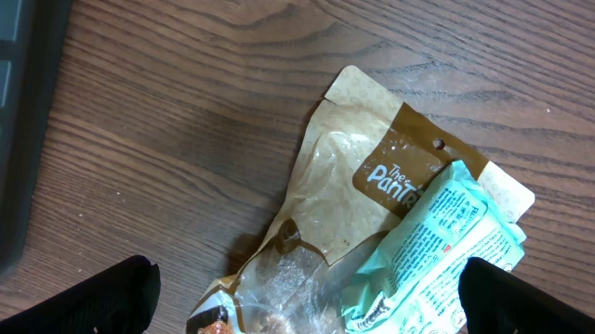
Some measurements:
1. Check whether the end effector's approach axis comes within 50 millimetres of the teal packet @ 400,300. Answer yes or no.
no
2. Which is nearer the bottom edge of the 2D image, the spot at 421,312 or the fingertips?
the spot at 421,312
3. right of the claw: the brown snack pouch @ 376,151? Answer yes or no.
yes
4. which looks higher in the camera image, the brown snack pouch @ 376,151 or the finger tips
the brown snack pouch @ 376,151
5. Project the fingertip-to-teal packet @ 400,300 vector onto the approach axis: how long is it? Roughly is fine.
around 50 millimetres
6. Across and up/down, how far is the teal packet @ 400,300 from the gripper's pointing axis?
right by 59 millimetres, then down by 72 millimetres
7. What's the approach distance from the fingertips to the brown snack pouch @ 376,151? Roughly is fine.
around 98 millimetres
